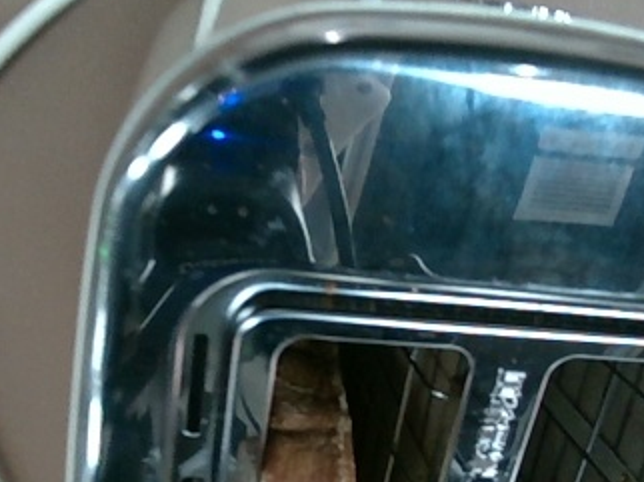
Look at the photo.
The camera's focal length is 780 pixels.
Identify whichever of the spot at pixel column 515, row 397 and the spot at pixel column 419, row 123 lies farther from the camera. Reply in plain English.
The farther one is the spot at pixel column 515, row 397.
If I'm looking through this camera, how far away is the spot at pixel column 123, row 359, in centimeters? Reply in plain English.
Approximately 13.0 centimeters.
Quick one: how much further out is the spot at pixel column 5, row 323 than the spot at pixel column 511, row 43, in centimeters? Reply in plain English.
About 18.7 centimeters.
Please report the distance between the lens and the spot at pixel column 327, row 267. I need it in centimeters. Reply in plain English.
It's roughly 12.8 centimeters from the lens.
